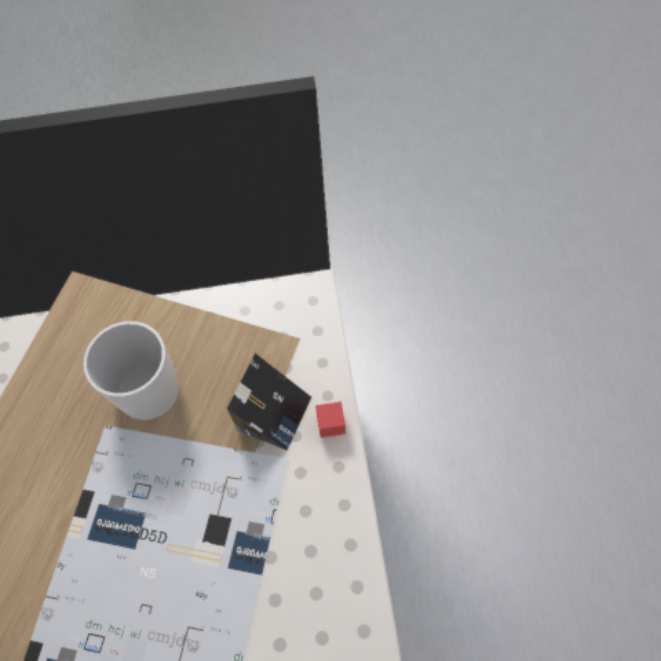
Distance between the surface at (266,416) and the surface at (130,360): 17.6 centimetres
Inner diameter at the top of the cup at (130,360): 7.8 centimetres
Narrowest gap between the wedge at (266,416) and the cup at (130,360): 7.5 centimetres
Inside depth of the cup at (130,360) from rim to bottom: 8.8 centimetres
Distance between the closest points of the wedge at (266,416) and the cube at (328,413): 1.3 centimetres
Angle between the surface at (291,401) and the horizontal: 49 degrees
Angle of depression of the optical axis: 64 degrees
